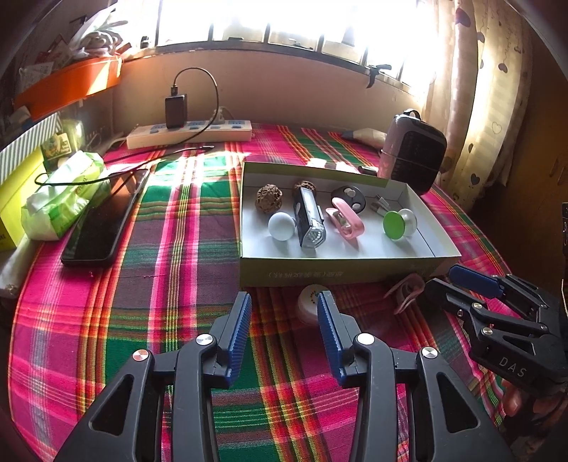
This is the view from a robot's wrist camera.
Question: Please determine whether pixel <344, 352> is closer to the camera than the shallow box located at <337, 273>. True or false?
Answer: true

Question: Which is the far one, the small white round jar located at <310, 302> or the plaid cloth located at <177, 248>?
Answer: the plaid cloth

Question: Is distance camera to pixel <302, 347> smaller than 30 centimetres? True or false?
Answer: true

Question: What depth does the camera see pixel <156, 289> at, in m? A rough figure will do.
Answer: approx. 0.15 metres

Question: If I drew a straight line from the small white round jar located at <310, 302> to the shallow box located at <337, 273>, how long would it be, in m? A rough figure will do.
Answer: approx. 0.04 metres

